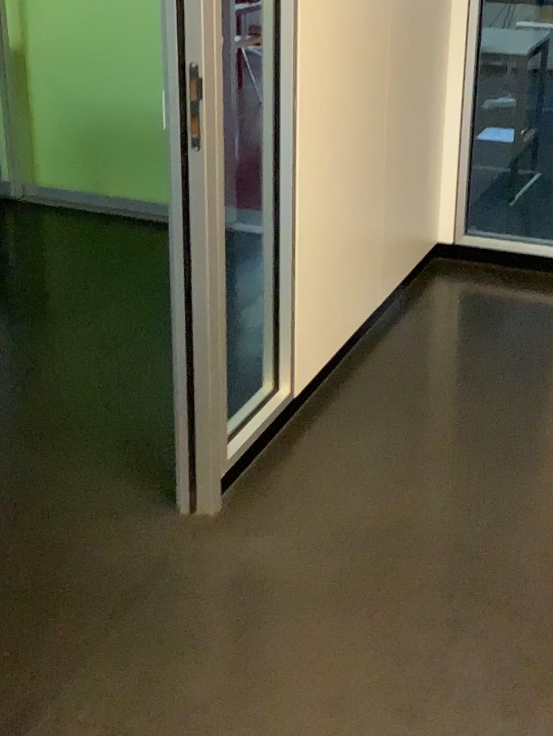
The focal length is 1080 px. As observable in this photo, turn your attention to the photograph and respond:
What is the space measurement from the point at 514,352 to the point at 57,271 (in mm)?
1792

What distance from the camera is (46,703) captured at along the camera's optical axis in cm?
214

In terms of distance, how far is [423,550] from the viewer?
8.50ft

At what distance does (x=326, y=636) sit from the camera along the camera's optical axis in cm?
232

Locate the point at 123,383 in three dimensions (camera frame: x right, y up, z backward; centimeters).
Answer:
(-48, -5, -339)

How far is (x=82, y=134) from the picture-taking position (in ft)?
16.0

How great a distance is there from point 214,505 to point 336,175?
1.06m

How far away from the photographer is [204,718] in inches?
83.5

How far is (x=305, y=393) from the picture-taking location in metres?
3.29

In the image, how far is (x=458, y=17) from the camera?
3929 mm

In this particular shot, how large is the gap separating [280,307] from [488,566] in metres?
0.92

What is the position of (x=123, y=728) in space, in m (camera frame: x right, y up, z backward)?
(-0.28, -0.66, -2.09)

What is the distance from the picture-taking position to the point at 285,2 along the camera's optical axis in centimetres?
259

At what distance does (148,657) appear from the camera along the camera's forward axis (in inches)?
89.1

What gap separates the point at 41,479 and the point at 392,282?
5.19ft

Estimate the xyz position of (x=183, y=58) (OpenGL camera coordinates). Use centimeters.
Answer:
(-20, 66, -225)
